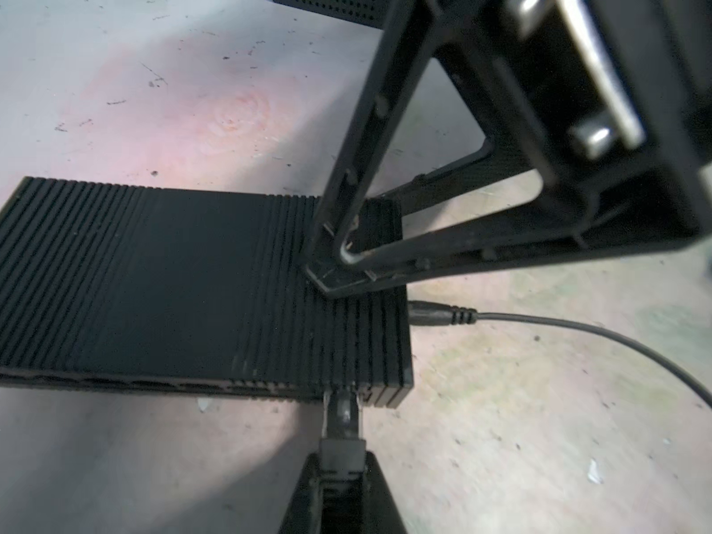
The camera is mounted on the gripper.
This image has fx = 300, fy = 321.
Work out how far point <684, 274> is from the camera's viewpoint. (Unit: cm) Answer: 14.7
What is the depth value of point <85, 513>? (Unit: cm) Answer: 8.2
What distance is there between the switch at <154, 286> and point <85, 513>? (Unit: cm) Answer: 6.8
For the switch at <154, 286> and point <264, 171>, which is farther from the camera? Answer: point <264, 171>
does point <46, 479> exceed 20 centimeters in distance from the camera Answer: no
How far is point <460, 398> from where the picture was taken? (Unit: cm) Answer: 10.9
